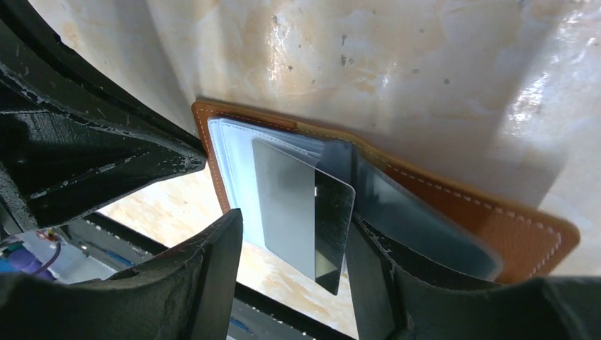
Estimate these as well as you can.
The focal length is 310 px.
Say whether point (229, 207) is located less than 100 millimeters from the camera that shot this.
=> No.
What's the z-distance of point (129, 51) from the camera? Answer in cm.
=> 15.5 centimeters.
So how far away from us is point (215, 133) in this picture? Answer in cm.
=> 15.3 centimeters.
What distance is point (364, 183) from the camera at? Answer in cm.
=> 12.7 centimeters.
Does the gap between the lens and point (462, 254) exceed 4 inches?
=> Yes.
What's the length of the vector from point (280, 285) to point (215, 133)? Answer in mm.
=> 146 millimeters.
